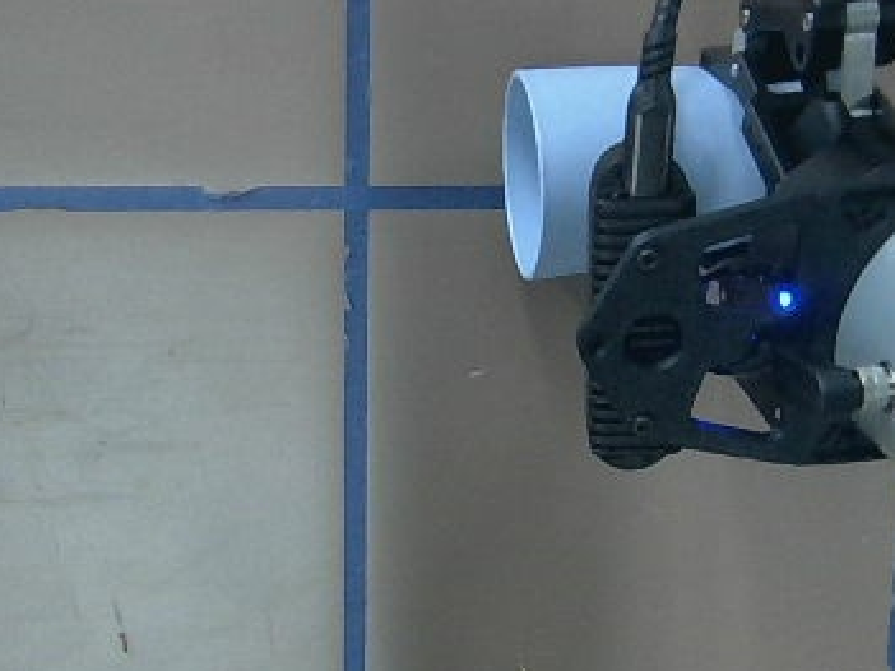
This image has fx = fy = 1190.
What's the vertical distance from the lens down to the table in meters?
around 0.500 m
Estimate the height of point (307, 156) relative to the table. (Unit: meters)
around 0.000 m
